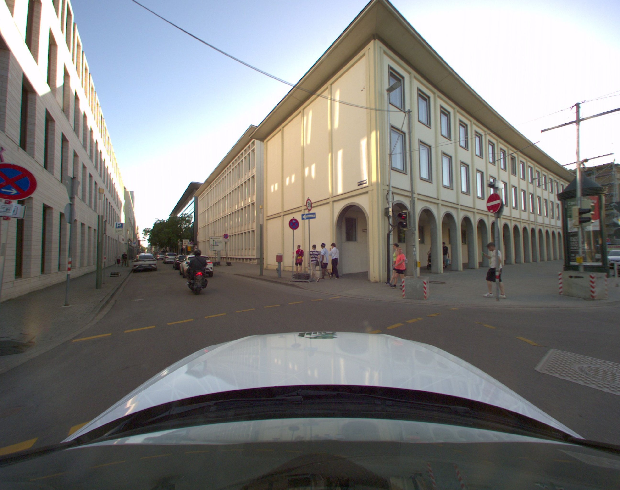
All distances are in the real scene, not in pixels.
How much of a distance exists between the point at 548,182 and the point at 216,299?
39.3 m

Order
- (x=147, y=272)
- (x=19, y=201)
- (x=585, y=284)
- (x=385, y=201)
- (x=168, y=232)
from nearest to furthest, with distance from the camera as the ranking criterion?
(x=19, y=201), (x=585, y=284), (x=385, y=201), (x=147, y=272), (x=168, y=232)

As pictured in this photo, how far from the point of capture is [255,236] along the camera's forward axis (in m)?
26.7

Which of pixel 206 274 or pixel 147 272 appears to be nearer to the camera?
pixel 206 274

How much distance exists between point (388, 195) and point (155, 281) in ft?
45.2

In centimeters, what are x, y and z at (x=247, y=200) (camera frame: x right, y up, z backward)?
(-837, 526, -2890)

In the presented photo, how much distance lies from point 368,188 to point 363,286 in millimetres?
4463

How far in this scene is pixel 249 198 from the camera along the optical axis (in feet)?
94.6

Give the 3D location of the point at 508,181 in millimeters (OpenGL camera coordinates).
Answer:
(17590, 5563, -21051)

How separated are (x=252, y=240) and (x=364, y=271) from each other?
17.2m

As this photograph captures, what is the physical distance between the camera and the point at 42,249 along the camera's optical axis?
972 cm

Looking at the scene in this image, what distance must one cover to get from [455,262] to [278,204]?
13065 mm

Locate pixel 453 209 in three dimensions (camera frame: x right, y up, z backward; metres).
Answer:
(8.97, 2.17, -14.91)

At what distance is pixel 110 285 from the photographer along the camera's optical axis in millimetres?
11722

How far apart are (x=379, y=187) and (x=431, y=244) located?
5839 mm

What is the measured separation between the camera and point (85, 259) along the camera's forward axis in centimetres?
1673

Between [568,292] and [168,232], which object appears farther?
[168,232]

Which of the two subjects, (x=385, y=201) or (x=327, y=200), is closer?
(x=385, y=201)

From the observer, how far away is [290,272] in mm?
15279

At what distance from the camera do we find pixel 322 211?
44.8 feet

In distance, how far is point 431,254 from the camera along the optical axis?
13794mm

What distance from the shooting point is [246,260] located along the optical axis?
97.9 feet

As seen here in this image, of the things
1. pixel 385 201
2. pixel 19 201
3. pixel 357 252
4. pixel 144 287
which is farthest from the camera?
pixel 357 252
